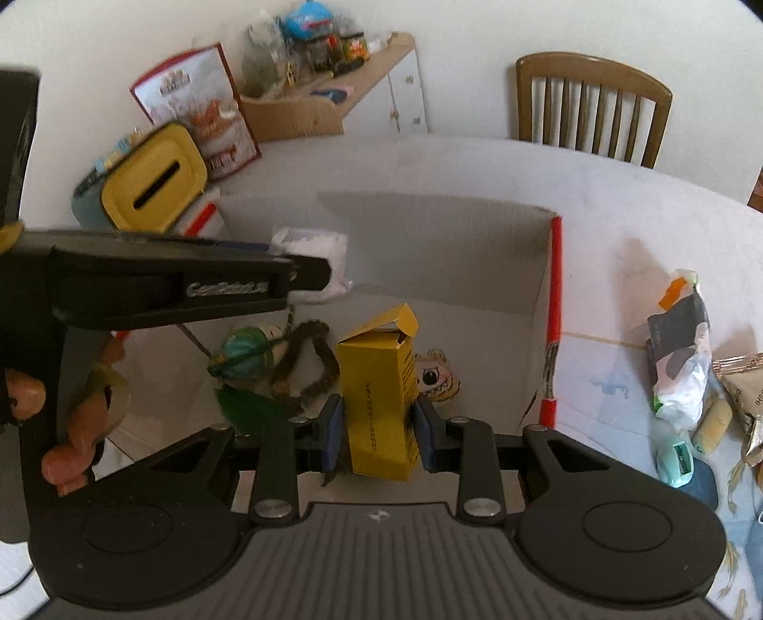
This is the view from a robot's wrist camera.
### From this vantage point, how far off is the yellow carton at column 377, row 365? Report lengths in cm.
12.2 cm.

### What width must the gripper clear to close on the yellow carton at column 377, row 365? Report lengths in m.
0.027 m.

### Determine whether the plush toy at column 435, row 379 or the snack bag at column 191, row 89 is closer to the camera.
The plush toy.

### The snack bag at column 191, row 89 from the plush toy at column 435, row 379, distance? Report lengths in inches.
21.4 in.

